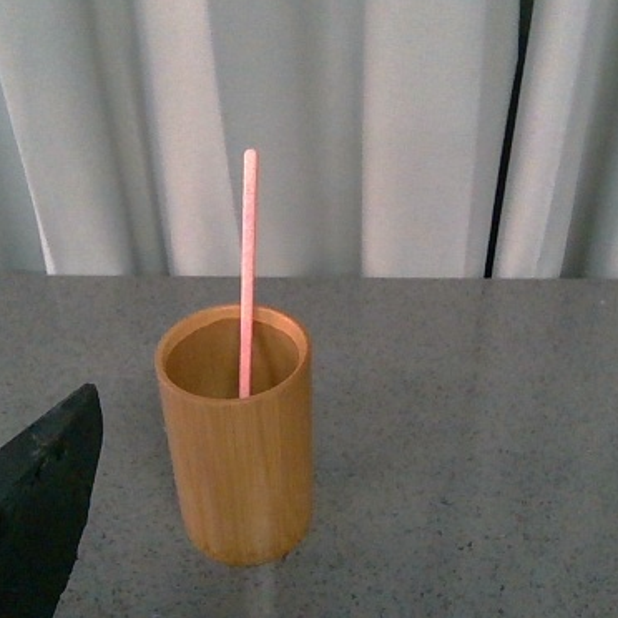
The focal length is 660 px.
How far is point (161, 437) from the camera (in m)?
0.467
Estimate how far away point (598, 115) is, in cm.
59.9
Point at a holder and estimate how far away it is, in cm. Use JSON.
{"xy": [233, 469], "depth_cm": 33.4}
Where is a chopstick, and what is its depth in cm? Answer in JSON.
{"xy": [246, 273], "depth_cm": 37.0}
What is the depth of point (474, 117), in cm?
55.7
